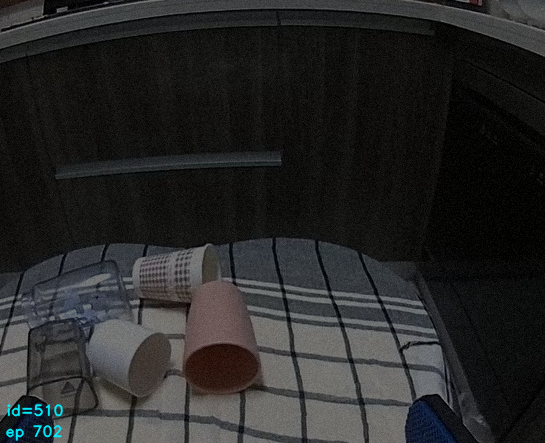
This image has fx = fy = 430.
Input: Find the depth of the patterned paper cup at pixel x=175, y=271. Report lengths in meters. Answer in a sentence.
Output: It's 0.476 metres away.
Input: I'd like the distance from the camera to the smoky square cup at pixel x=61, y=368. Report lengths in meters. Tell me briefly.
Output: About 0.411 metres from the camera.
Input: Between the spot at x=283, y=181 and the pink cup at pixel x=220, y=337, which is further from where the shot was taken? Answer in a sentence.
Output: The more distant is the spot at x=283, y=181.
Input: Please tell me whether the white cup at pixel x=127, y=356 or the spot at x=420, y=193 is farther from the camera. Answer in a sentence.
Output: The spot at x=420, y=193 is further away.
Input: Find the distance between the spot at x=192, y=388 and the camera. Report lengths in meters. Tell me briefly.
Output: About 0.405 metres from the camera.
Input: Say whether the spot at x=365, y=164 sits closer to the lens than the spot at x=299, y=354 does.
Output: no
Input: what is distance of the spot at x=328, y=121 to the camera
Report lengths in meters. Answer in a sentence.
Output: I'd say 1.013 metres.
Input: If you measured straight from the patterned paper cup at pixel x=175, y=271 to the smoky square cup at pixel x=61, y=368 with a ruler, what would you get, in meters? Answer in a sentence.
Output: It's about 0.173 metres.
